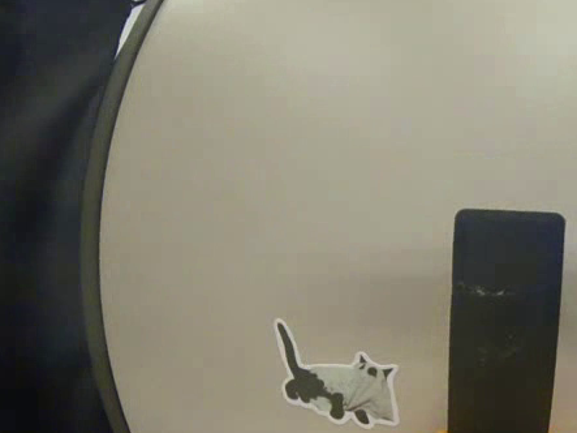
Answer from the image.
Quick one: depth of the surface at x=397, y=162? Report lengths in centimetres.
Close to 15.9 cm.
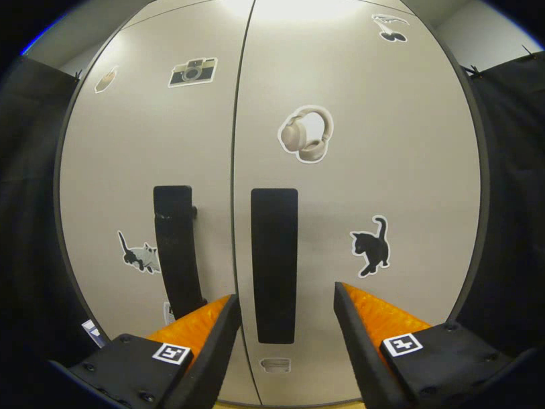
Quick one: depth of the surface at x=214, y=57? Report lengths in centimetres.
Close to 16.6 cm.
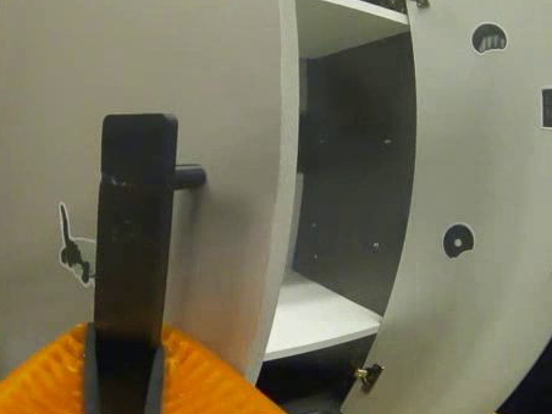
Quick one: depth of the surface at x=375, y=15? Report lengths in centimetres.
Close to 18.7 cm.
